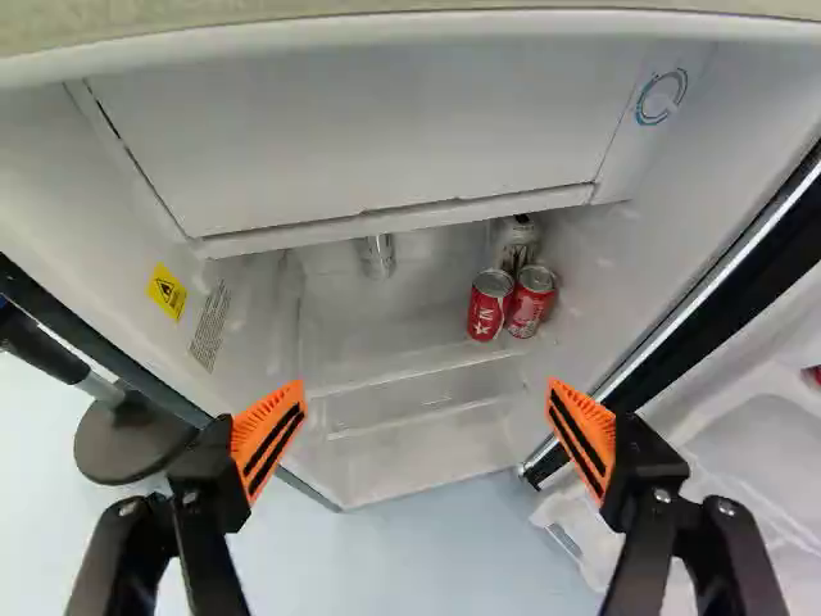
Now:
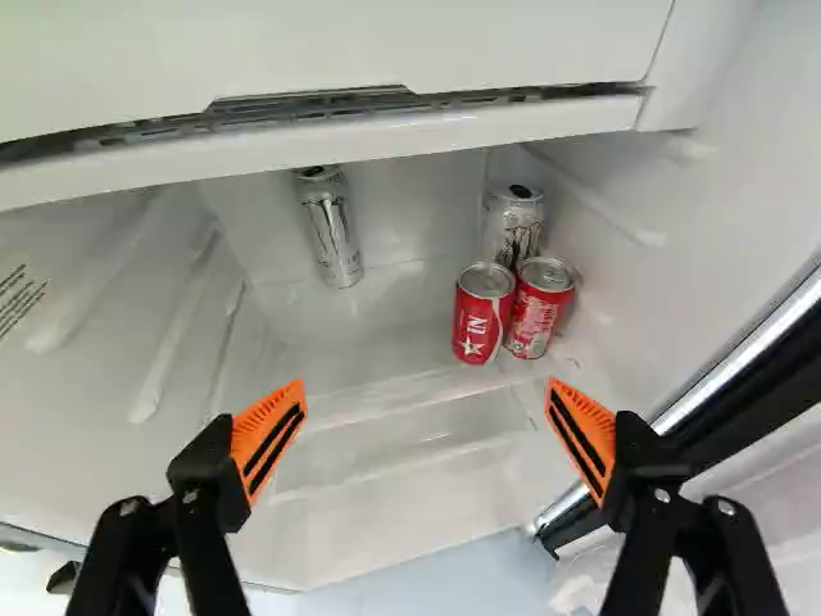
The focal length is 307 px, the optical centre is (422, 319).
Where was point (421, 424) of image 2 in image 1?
[438, 385]
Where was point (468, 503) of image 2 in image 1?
[472, 449]
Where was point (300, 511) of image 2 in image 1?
[341, 450]
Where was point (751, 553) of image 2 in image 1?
on the gripper
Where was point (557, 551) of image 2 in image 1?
[539, 484]
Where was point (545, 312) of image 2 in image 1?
[535, 306]
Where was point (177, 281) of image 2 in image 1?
[275, 278]
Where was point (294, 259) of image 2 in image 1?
[342, 255]
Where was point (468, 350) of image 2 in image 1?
[479, 331]
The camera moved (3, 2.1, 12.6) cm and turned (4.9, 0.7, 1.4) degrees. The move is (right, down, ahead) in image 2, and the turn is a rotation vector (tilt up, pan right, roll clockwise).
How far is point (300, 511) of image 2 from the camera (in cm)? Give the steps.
Match in image 1: (341, 450)
Lens distortion: small
Without the rotation = (341, 450) rotated by (-4.9, -0.7, -1.4) degrees = (337, 485)
Shift in x = 337 − 300 = 37 px
Pixels from centre = 337 − 422 = -85 px
Depth = (focal length × move right − pixels from centre × move ahead) / shift = (307 × 3 − (-85) × 12.6) / 37 = (921 − (-1071)) / 37 = 1992 / 37 = 53.8 cm
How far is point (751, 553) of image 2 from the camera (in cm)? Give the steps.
Match in image 1: it moves with the camera, so can't triangulate
Depth by eye ≈ 8.5 cm
